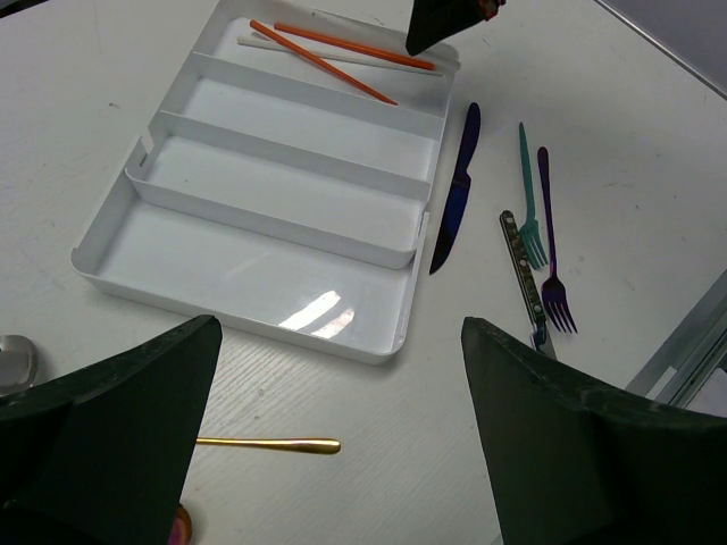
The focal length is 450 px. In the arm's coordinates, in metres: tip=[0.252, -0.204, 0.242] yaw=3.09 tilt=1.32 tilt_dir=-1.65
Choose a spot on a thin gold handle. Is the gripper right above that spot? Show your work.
Thin gold handle: pixel (293, 445)
Spot straight below the gripper: (313, 417)
Error right in the picture ≈ -0.015 m
Error up in the picture ≈ -0.022 m
Picture right, in the arm's axes = (cos(yaw), sin(yaw)) = (cos(3.09), sin(3.09)) = (-0.999, 0.052)
Picture up, in the arm's axes = (-sin(yaw), cos(yaw)) = (-0.052, -0.999)
Move = error right * picture right + error up * picture up = -0.015 * (-0.999, 0.052) + (-0.022) * (-0.052, -0.999) = (0.016, 0.021) m
New position = tip + move = (0.252, -0.204) + (0.016, 0.021) = (0.268, -0.183) m
Length of the move = sqrt(0.016^2 + 0.021^2) = 0.026 m
Lined up (within 0.02 m)? 0.026 >= 0.02, so no
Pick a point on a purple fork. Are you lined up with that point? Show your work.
Purple fork: pixel (553, 290)
Spot straight below the gripper: (313, 417)
Error right in the picture ≈ 0.221 m
Error up in the picture ≈ 0.120 m
Picture right, in the arm's axes = (cos(yaw), sin(yaw)) = (cos(3.09), sin(3.09)) = (-0.999, 0.052)
Picture up, in the arm's axes = (-sin(yaw), cos(yaw)) = (-0.052, -0.999)
Move = error right * picture right + error up * picture up = 0.221 * (-0.999, 0.052) + 0.120 * (-0.052, -0.999) = (-0.227, -0.108) m
New position = tip + move = (0.252, -0.204) + (-0.227, -0.108) = (0.025, -0.312) m
Length of the move = sqrt((-0.227)^2 + (-0.108)^2) = 0.251 m
Lined up (within 0.02 m)? 0.251 >= 0.02, so no
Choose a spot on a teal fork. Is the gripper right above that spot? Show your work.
Teal fork: pixel (528, 232)
Spot straight below the gripper: (313, 417)
Error right in the picture ≈ 0.203 m
Error up in the picture ≈ 0.179 m
Picture right, in the arm's axes = (cos(yaw), sin(yaw)) = (cos(3.09), sin(3.09)) = (-0.999, 0.052)
Picture up, in the arm's axes = (-sin(yaw), cos(yaw)) = (-0.052, -0.999)
Move = error right * picture right + error up * picture up = 0.203 * (-0.999, 0.052) + 0.179 * (-0.052, -0.999) = (-0.212, -0.168) m
New position = tip + move = (0.252, -0.204) + (-0.212, -0.168) = (0.040, -0.372) m
Length of the move = sqrt((-0.212)^2 + (-0.168)^2) = 0.270 m
Lined up (within 0.02 m)? 0.270 >= 0.02, so no
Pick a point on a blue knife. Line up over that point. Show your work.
Blue knife: pixel (458, 195)
Spot straight below the gripper: (313, 417)
Error right in the picture ≈ 0.135 m
Error up in the picture ≈ 0.216 m
Picture right, in the arm's axes = (cos(yaw), sin(yaw)) = (cos(3.09), sin(3.09)) = (-0.999, 0.052)
Picture up, in the arm's axes = (-sin(yaw), cos(yaw)) = (-0.052, -0.999)
Move = error right * picture right + error up * picture up = 0.135 * (-0.999, 0.052) + 0.216 * (-0.052, -0.999) = (-0.146, -0.209) m
New position = tip + move = (0.252, -0.204) + (-0.146, -0.209) = (0.106, -0.413) m
Length of the move = sqrt((-0.146)^2 + (-0.209)^2) = 0.255 m
Lined up before the move (within 0.02 m)? 0.255 >= 0.02, so no
